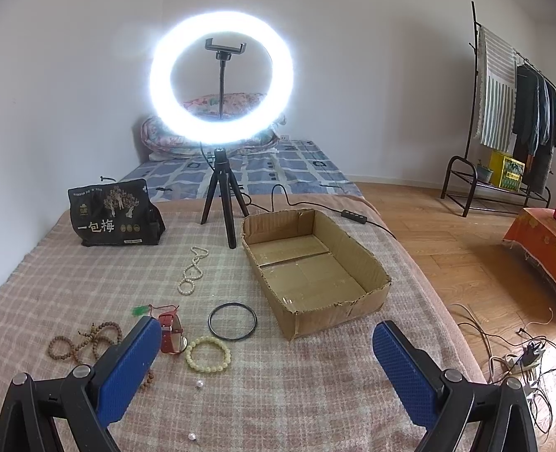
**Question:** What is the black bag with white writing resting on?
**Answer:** It is resting on the checked cloth.

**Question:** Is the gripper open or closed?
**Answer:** The gripper is open, with its two fingers well apart.

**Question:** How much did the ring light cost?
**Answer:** I can't tell its price from the photo.

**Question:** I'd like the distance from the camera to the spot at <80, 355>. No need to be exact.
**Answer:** 0.25 m.

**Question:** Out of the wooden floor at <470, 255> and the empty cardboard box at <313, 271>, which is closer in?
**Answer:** The empty cardboard box.

